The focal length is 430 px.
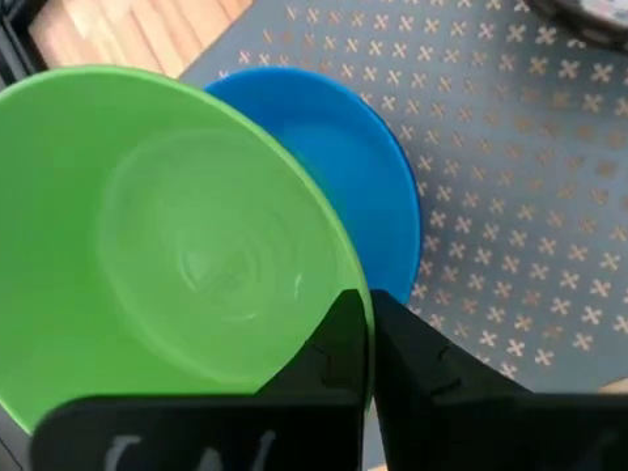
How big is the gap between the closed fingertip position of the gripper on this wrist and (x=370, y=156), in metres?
0.059

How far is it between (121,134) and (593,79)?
16.8cm

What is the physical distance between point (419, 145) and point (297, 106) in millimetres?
60

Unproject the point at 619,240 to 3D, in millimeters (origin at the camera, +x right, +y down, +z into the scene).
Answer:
(116, 2, 156)

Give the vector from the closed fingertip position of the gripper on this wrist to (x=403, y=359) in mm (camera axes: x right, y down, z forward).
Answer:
(1, 1, -39)

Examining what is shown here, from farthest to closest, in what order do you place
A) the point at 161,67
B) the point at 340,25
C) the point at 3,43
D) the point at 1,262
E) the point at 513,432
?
the point at 3,43 > the point at 161,67 > the point at 340,25 > the point at 1,262 > the point at 513,432

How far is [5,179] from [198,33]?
13.31 inches

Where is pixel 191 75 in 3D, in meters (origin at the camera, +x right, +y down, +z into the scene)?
(-0.063, -0.083, 0.222)

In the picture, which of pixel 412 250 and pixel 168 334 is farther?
pixel 168 334

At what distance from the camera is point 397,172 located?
136mm

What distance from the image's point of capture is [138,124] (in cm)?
12.4

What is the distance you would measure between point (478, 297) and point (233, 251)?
4.19 inches

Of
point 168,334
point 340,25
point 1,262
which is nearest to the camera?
point 1,262

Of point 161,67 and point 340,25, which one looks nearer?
point 340,25

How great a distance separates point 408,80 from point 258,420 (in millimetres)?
170

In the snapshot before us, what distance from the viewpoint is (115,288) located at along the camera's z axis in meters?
0.152

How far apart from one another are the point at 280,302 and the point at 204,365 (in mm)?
37

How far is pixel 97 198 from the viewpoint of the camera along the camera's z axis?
0.463 ft

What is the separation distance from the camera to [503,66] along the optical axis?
0.166 m

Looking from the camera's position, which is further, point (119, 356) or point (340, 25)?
point (340, 25)

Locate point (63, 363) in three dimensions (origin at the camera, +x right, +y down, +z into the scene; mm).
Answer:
(-78, 40, 134)

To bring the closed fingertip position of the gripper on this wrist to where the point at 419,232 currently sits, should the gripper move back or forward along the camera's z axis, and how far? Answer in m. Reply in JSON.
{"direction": "forward", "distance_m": 0.022}

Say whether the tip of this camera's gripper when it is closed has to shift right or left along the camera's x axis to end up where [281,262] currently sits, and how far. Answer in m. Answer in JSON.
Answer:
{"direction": "left", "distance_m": 0.025}

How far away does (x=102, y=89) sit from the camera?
107mm

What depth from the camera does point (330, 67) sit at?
7.47 inches

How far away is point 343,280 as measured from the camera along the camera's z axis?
12.7cm

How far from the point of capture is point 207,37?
401mm
